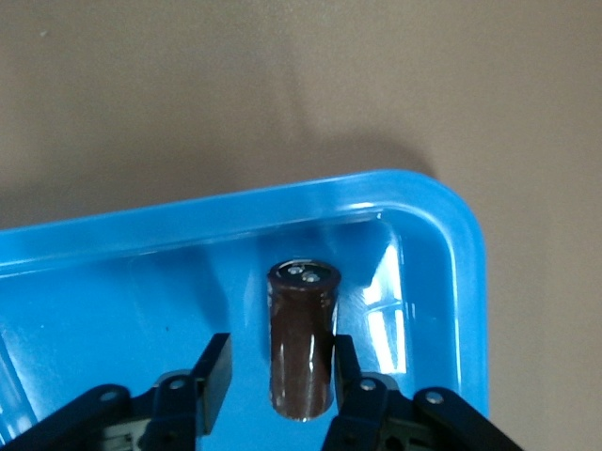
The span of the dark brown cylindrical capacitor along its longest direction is 0.064 metres.
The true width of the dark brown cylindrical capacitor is 0.024 metres.
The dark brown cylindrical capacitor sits 0.130 metres from the camera.
